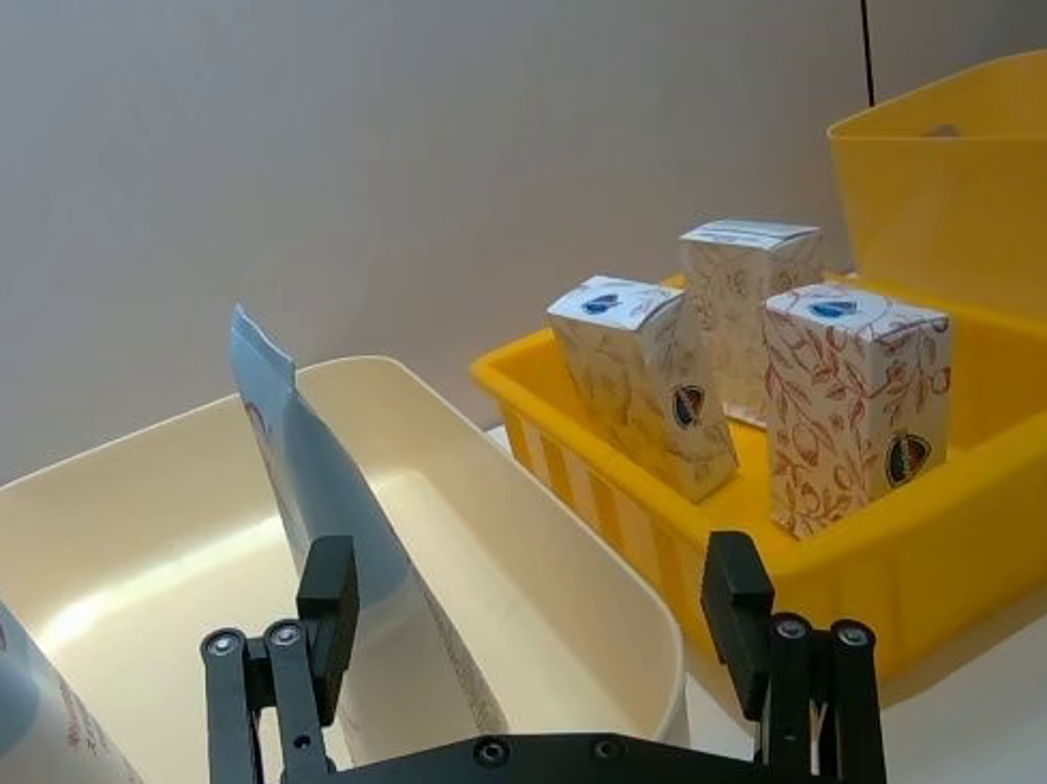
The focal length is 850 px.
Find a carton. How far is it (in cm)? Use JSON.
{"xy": [859, 360], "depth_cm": 28.2}
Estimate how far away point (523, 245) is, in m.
0.51
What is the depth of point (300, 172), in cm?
44.6
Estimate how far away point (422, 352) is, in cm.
50.5
